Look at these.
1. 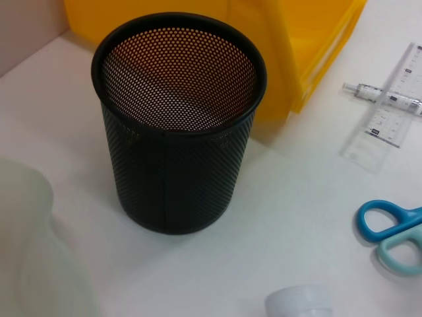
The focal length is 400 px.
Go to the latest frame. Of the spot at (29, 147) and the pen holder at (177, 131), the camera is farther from the spot at (29, 147).
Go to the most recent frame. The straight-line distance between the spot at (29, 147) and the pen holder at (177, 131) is 0.158 m.
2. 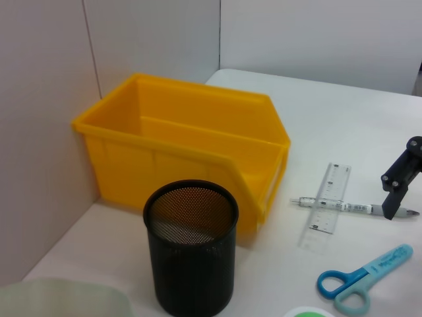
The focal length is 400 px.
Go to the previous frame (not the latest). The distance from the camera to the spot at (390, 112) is 0.331 m.
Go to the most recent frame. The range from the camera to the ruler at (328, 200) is 0.499 m.
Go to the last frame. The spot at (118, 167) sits 0.457 m from the camera.
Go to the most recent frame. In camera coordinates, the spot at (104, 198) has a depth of 0.508 m.
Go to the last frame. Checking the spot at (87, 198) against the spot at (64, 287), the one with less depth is the spot at (64, 287).
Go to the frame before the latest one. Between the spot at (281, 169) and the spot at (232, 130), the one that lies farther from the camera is the spot at (281, 169).
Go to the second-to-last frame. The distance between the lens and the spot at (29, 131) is 0.291 m.
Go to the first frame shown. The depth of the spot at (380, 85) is 0.353 m.
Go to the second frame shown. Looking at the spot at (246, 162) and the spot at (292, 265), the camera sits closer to the spot at (292, 265).
